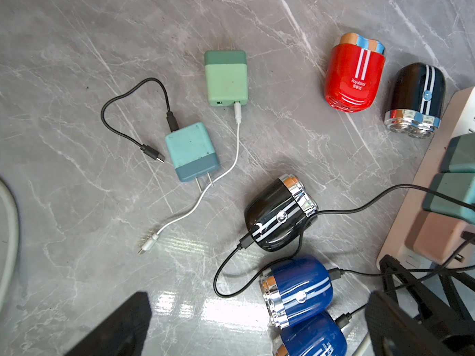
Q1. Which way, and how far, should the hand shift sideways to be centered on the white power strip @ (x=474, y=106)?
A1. 22.8 cm to the right

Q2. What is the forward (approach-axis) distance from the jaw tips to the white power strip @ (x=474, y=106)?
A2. Around 18.6 cm

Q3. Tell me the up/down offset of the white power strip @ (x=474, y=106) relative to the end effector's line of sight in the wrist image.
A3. 3.7 cm up

